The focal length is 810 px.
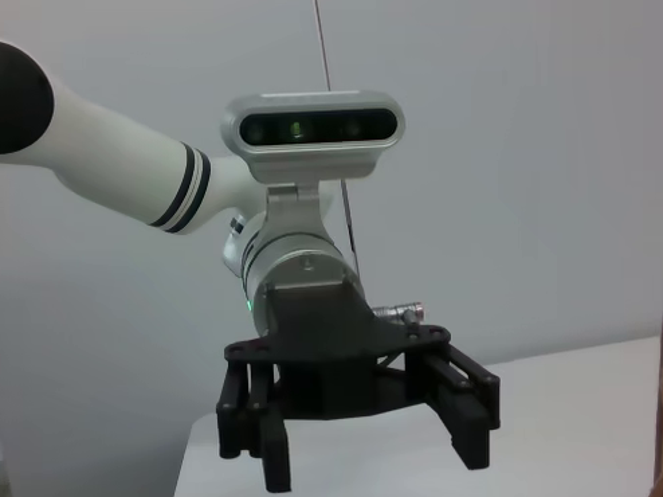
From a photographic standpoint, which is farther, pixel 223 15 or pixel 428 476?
pixel 223 15

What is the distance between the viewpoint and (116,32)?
2.640 feet

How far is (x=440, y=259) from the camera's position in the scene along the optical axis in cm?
85.9

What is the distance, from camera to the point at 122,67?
810 millimetres

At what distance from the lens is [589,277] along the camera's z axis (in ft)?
2.855

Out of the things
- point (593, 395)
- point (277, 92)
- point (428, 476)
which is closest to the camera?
point (428, 476)

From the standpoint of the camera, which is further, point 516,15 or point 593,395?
point 516,15

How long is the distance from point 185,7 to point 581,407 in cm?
52.8

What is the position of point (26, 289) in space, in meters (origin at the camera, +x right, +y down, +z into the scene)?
(-0.313, 0.042, 0.830)

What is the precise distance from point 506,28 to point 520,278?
0.258 meters

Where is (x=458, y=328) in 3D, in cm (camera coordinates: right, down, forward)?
(13.5, 8.5, 87.0)

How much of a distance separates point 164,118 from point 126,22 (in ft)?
0.330

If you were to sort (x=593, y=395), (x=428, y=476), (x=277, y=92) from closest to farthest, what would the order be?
(x=428, y=476) → (x=593, y=395) → (x=277, y=92)

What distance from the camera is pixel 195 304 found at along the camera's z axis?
0.842 m

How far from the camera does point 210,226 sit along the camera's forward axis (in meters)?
0.832

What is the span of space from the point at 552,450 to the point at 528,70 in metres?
0.396

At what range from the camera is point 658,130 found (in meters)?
0.853

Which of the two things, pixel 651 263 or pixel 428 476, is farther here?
pixel 651 263

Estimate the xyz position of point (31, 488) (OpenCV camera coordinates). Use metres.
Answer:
(-0.317, 0.253, 0.860)

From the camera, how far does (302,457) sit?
684 millimetres

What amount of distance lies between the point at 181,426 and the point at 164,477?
5.9 cm

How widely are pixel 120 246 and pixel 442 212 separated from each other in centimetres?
33.5

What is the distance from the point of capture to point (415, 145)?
33.11 inches
